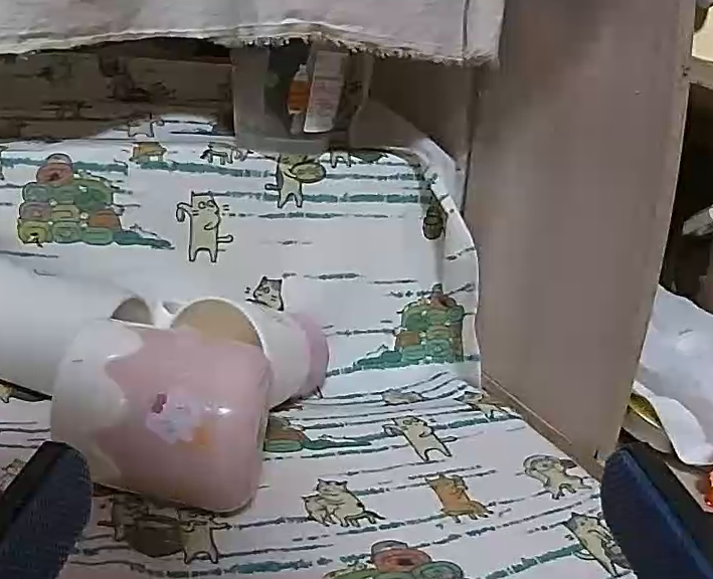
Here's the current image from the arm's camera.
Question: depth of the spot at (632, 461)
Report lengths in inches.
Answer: 3.9 inches.

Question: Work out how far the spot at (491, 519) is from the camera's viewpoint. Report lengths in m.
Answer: 0.302 metres.

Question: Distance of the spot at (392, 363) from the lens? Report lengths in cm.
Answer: 49.6 centimetres.

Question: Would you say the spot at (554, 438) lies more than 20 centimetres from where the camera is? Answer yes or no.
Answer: Yes.

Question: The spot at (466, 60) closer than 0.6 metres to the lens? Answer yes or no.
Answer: Yes.

